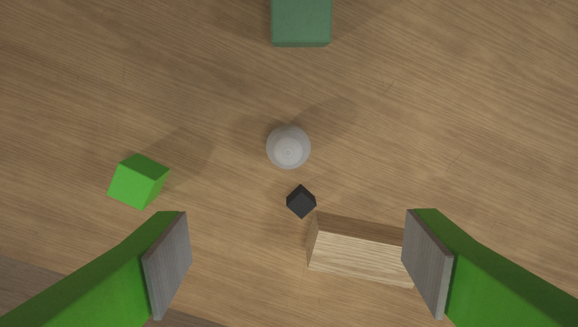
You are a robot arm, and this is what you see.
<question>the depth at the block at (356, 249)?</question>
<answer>262 millimetres.</answer>
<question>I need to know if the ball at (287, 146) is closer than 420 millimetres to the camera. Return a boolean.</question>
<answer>True</answer>
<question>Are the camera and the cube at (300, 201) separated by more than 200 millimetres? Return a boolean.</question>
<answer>True</answer>
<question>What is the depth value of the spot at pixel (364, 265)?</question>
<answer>267 millimetres.</answer>
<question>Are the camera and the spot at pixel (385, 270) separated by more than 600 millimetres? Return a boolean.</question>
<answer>False</answer>
